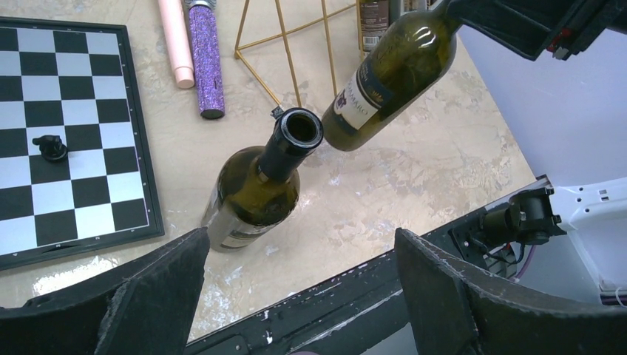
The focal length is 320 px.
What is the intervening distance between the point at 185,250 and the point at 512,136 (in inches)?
35.10

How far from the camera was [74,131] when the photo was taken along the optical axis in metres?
0.383

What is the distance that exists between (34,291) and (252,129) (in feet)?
1.083

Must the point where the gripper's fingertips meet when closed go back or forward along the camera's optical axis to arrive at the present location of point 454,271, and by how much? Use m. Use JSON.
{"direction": "back", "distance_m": 0.054}

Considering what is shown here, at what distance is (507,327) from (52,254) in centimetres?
42.4

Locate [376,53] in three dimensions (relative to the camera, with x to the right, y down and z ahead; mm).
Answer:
(59, -129, 323)

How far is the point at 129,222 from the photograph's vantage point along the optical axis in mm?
376

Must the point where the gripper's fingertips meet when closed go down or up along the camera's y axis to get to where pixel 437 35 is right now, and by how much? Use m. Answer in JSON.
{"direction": "up", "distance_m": 0.155}

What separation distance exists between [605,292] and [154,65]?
3.373 ft

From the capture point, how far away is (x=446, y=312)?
95 mm

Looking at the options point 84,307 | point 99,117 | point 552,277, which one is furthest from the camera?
point 552,277

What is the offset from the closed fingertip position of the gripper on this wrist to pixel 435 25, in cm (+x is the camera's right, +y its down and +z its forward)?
(11.2, -16.3, 13.4)

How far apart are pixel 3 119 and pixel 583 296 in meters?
1.052

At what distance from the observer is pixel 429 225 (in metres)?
0.591

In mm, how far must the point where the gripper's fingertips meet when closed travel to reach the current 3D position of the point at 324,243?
352

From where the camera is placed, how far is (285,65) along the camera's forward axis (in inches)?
22.92

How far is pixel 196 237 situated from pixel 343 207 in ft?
1.350

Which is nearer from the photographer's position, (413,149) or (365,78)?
(365,78)

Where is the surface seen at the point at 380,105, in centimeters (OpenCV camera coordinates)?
(6.7, -8.1, 34.5)

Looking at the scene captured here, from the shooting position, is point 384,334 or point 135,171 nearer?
point 135,171

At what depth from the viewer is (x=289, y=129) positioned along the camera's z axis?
19.9 cm

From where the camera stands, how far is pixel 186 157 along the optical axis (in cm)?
45.0

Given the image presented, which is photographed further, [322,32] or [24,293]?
[322,32]

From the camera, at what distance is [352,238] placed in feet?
1.692

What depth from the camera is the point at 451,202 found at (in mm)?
636

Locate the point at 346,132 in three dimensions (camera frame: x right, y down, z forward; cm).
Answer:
(3.5, -6.0, 40.0)

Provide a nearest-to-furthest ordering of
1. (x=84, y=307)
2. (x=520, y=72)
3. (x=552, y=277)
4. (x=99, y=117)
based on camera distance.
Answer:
(x=84, y=307) < (x=99, y=117) < (x=552, y=277) < (x=520, y=72)
